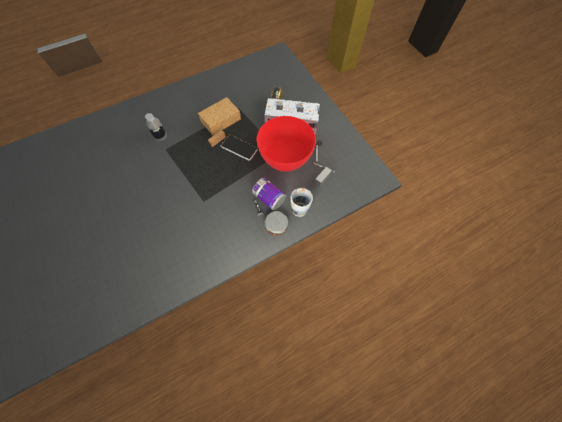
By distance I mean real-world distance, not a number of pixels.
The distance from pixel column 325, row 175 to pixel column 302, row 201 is 140mm.
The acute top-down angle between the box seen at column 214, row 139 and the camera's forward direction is 44°.
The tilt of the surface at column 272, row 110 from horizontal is 0°.
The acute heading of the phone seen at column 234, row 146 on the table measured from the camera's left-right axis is 29°.
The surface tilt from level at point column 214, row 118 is 1°.
